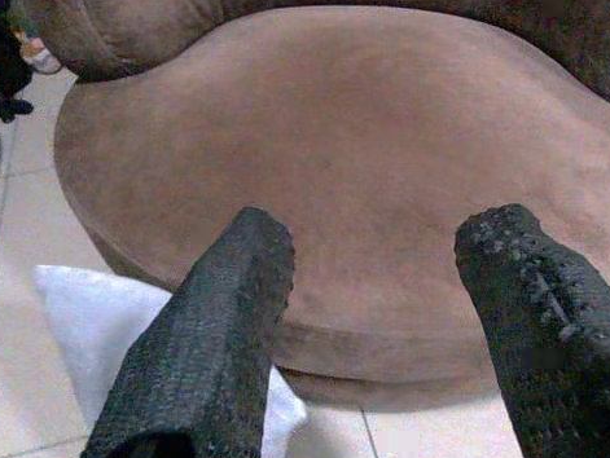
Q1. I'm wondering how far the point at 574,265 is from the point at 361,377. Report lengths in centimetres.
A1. Approx. 55.3 centimeters

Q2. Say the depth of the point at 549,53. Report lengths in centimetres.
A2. Approx. 70.2 centimeters

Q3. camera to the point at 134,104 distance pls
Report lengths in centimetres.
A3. Approx. 64.1 centimeters

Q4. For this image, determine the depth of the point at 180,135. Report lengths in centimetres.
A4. Approx. 59.0 centimeters

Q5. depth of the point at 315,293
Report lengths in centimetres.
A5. Approx. 49.5 centimeters

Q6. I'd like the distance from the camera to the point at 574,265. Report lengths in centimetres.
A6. Approx. 7.1 centimeters

